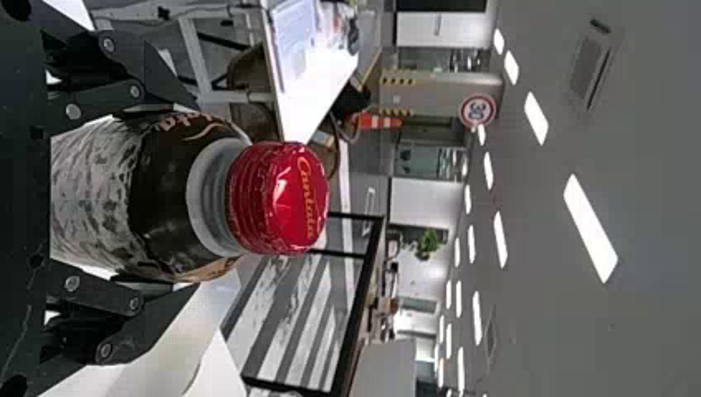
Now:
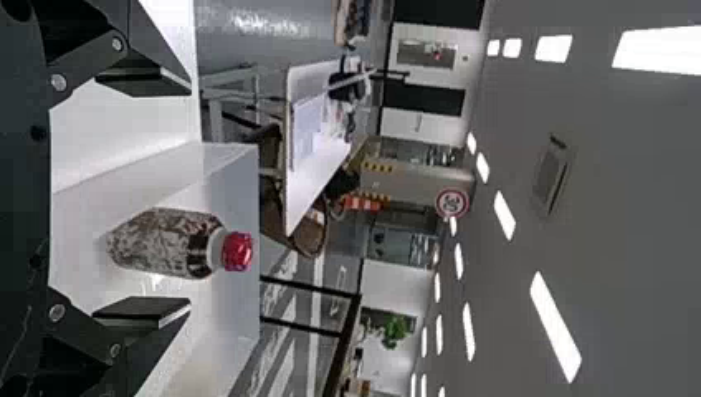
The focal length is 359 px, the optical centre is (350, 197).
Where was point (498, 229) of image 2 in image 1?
[529, 132]
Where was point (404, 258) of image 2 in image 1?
[432, 173]
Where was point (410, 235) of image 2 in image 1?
[438, 149]
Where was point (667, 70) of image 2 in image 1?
out of view
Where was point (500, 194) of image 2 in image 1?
[531, 95]
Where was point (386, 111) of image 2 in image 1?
[401, 17]
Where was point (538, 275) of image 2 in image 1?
[572, 178]
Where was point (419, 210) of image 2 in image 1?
[445, 123]
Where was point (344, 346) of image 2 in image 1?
[369, 269]
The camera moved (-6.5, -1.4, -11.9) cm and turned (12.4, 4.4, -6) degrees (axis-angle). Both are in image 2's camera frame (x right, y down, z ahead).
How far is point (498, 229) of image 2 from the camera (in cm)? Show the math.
Same point in image 1: (529, 132)
Lens distortion: small
Corrected for the turn = (529, 132) rotated by (-12.4, -4.4, 6) degrees = (496, 228)
Parallax in x = 496 - 498 = -2 px, too small to triangulate
Depth by eye ≈ 585.2 cm
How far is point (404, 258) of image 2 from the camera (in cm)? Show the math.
Same point in image 1: (432, 173)
Lens distortion: small
Corrected for the turn = (432, 173) rotated by (-12.4, -4.4, 6) degrees = (402, 258)
Parallax in x = 402 - 404 = -2 px, too small to triangulate
Depth by eye ≈ 1221.6 cm
